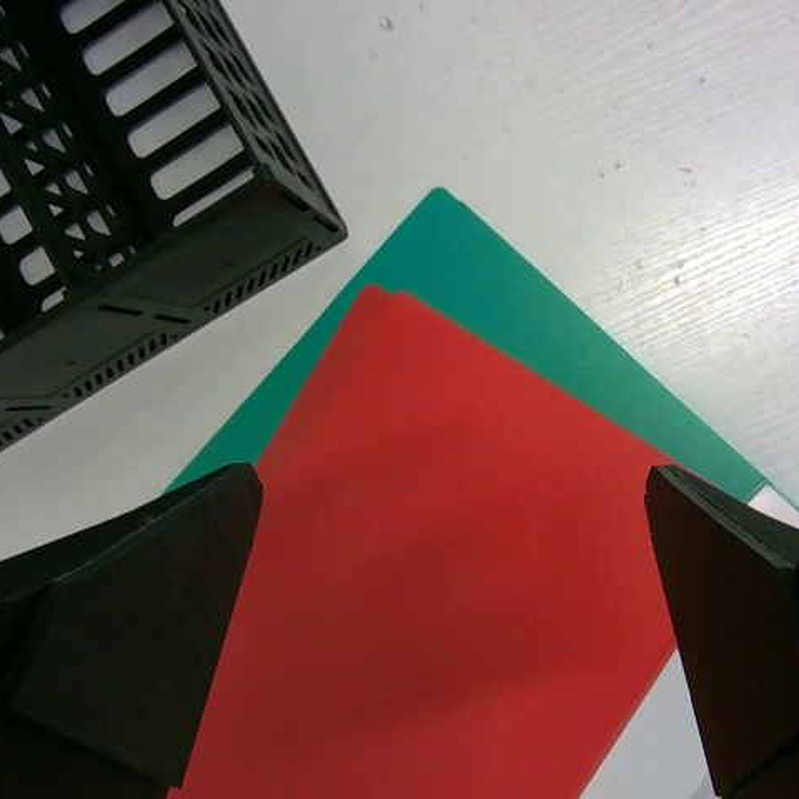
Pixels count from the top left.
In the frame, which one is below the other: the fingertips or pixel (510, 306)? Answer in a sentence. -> The fingertips appear below pixel (510, 306) in the frame.
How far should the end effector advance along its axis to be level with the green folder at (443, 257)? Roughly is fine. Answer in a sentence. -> The remaining forward travel before the fingers are even with the green folder at (443, 257) is 16 cm.
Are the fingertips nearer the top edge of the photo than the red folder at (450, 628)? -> Yes.
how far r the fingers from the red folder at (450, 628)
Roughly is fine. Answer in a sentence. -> The red folder at (450, 628) is located 16 cm from the end effector's fingertips.
